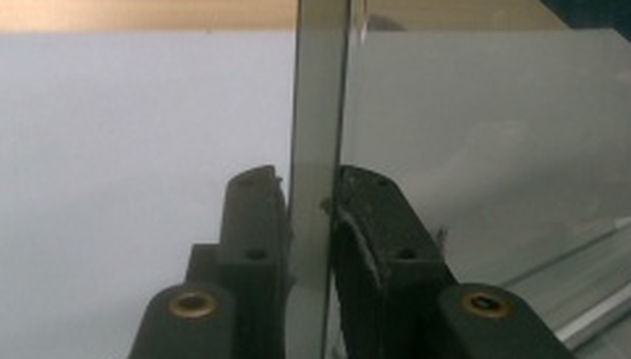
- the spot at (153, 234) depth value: 16.9 centimetres
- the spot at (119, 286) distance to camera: 15.3 centimetres
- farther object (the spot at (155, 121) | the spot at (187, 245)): the spot at (155, 121)
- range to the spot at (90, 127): 18.4 centimetres
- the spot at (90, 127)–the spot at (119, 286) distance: 6.1 centimetres
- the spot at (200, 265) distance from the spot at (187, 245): 9.0 centimetres
